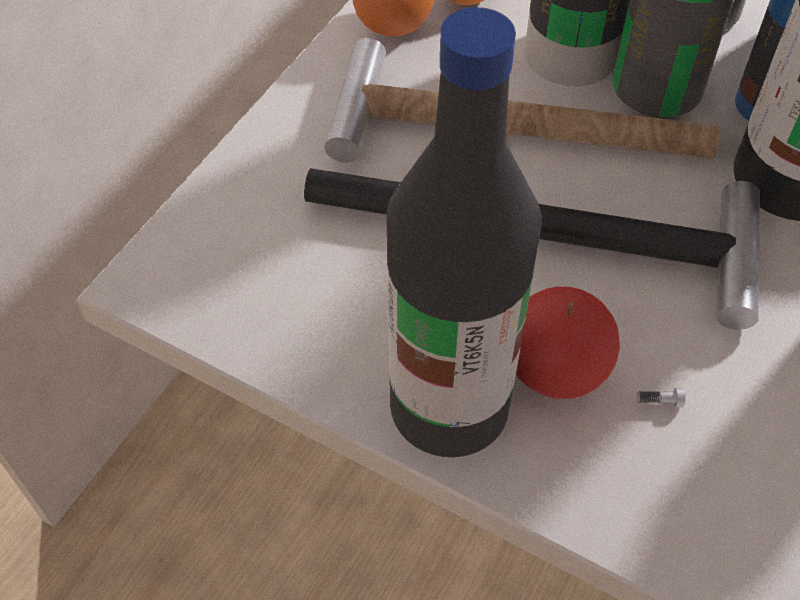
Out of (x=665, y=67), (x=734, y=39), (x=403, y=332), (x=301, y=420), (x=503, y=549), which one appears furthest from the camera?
(x=503, y=549)

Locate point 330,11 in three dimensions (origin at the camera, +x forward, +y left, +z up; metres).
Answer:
(1.423, 0.096, 0.399)

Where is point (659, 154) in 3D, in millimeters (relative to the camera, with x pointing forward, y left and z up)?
(778, -197, 110)

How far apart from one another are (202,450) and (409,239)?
0.977m

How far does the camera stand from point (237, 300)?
2.302 ft

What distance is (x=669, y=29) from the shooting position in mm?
726

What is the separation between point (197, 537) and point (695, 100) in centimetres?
85.5

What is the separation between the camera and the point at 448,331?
1.701 ft

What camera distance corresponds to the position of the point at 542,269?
716mm

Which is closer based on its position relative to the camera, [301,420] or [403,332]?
[403,332]

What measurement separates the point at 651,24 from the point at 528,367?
280 millimetres

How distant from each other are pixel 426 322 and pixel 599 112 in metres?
0.323

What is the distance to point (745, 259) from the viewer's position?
688mm

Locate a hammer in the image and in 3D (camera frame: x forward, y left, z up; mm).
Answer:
(616, 235), at (705, -149, 44)

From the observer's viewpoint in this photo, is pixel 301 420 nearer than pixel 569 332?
No

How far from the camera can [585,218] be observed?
0.710 meters

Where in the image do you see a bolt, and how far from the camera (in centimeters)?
(663,397), 64.7 centimeters

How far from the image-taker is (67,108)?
1013 mm

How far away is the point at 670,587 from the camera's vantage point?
58.6 cm
